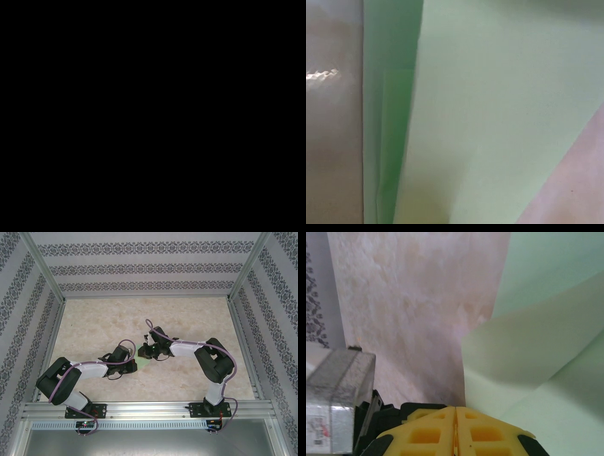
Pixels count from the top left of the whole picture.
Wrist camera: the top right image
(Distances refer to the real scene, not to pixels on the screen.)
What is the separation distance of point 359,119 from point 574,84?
0.253 feet

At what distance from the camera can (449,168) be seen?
0.302 feet

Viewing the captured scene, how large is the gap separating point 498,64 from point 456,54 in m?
0.01

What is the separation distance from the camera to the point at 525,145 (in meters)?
0.11

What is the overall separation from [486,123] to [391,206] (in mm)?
35

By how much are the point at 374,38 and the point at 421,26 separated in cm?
1.3

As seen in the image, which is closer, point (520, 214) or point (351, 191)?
point (351, 191)

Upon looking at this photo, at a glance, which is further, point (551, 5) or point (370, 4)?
point (551, 5)

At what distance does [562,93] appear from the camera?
11.6cm

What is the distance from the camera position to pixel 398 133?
83mm

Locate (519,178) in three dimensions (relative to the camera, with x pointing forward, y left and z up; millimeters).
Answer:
(108, -21, -21)

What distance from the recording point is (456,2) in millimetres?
90

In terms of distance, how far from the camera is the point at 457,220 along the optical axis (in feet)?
0.31

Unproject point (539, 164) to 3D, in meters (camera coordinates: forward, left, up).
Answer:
(0.112, -0.028, -0.018)

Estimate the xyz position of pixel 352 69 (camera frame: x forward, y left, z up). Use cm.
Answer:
(7.5, 2.3, 1.0)

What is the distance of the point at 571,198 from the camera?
0.12 m

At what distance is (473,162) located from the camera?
0.316 feet

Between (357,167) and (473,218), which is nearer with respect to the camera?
(357,167)

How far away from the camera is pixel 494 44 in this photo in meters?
0.10

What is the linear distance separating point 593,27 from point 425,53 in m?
0.07

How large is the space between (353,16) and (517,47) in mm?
50
